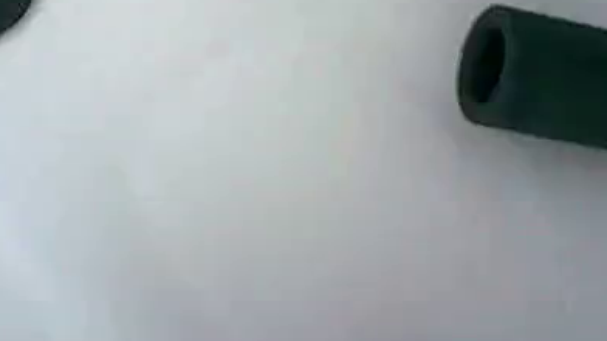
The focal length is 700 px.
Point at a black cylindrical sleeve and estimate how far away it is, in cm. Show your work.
Position in the image: (589, 82)
Opposite edges: (574, 143), (598, 28)
Span in the image = sqrt((598 - 574)^2 + (143 - 28)^2) = 117 px
Physical span: about 1.9 cm
Depth = focal length * physical span / span in the image = 700 * 1.9 / 117 = 11.4 cm
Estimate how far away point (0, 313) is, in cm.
9.6
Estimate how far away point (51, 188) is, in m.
0.101
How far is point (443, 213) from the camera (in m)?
0.119
